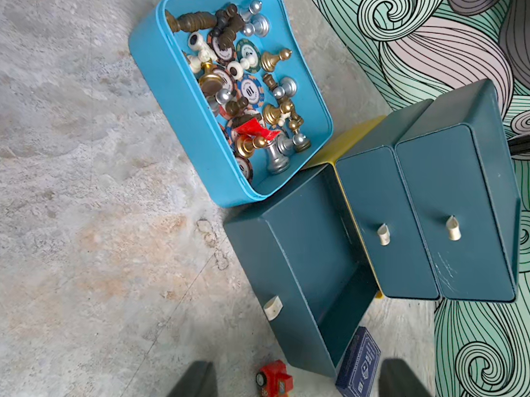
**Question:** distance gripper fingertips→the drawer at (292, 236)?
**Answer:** about 0.321 m

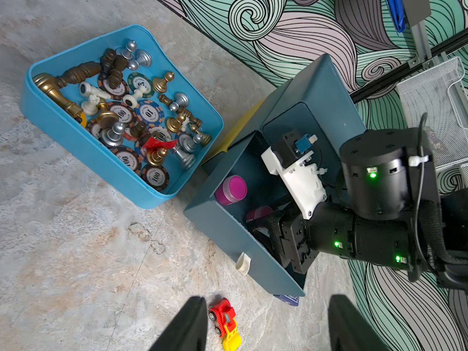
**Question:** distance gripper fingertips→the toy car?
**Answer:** about 0.283 m

